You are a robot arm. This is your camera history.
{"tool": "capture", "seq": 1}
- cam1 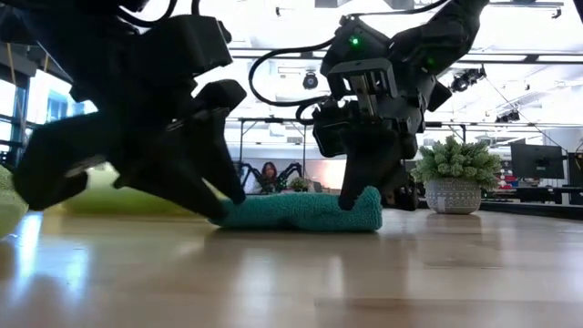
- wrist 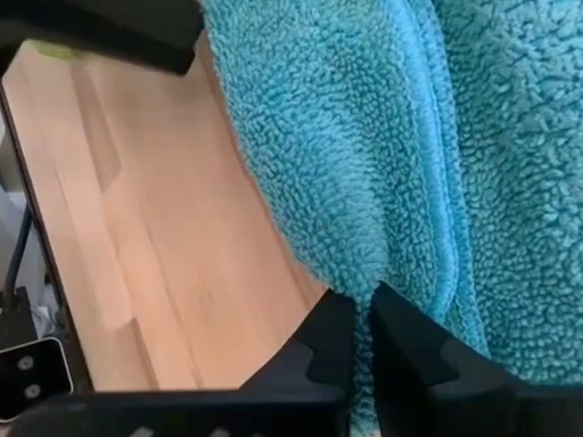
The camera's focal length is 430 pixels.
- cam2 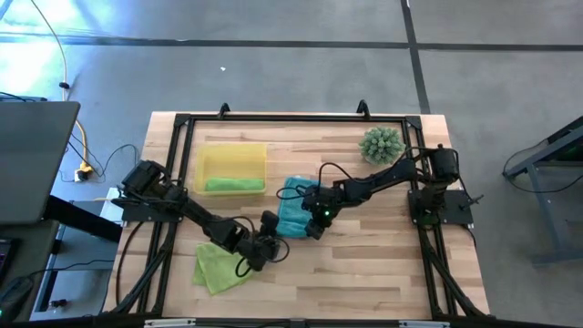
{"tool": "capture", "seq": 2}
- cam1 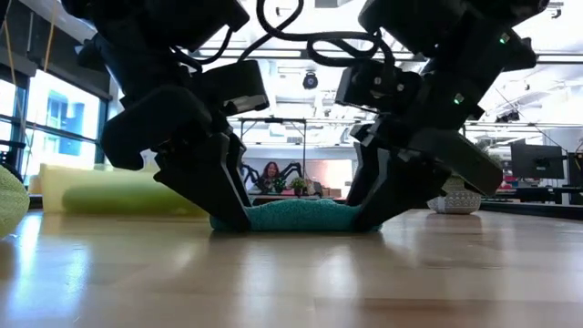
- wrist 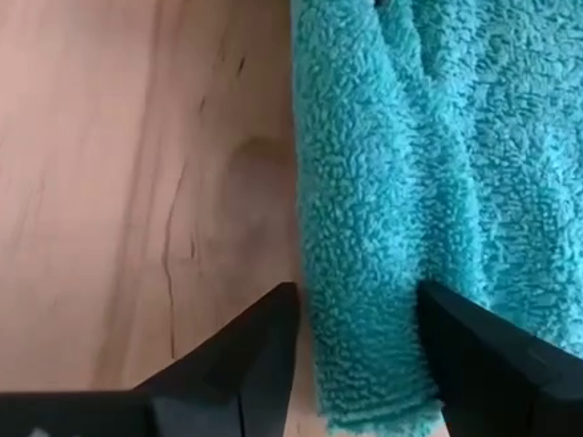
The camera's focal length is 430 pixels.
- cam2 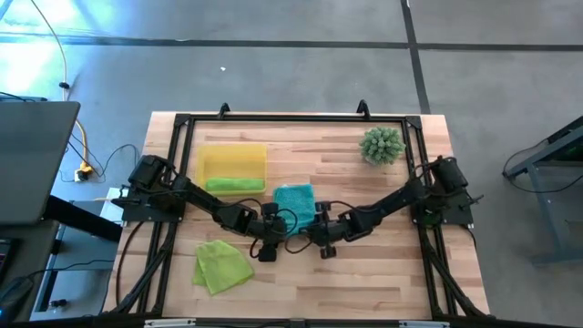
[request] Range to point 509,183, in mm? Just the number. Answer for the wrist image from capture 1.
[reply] 95
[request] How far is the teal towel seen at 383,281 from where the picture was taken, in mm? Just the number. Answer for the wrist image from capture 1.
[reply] 102
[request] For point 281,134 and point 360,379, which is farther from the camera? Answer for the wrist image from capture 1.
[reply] point 281,134
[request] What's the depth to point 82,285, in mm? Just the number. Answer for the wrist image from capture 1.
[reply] 291
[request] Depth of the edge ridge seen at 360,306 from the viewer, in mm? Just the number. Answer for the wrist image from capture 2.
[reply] 97
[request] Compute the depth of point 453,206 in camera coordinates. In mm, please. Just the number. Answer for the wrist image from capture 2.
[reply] 114
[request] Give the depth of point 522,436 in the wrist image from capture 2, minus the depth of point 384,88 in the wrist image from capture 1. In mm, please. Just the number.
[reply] -47
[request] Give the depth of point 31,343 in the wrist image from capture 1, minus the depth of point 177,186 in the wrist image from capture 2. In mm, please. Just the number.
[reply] 181
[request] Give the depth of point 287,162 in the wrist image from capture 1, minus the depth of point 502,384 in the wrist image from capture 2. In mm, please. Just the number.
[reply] 51
